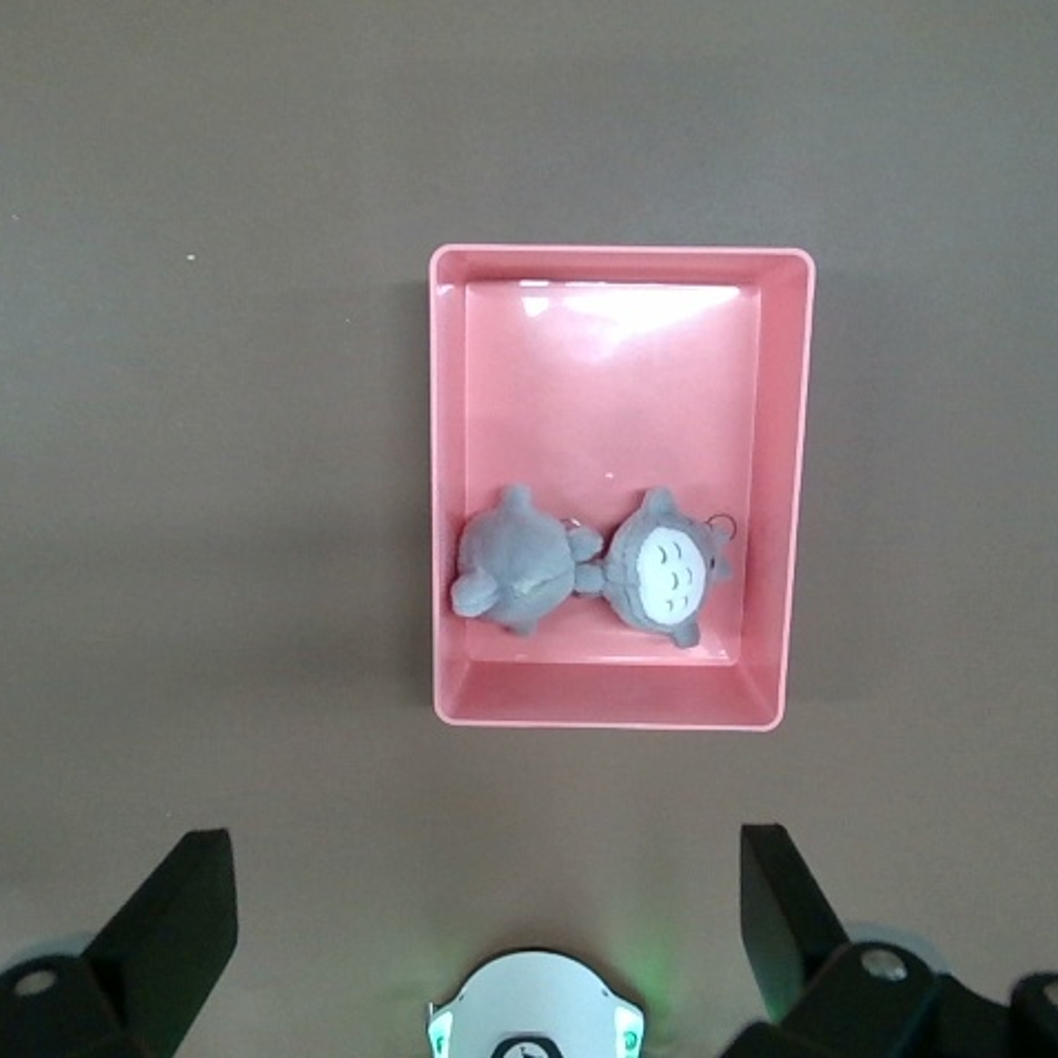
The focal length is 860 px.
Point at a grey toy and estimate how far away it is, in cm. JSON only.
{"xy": [522, 560], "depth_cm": 60.6}
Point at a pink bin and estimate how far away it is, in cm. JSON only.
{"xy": [599, 375], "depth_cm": 64.4}
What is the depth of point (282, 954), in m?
0.750
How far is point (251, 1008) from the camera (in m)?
0.762
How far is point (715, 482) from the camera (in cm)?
65.8
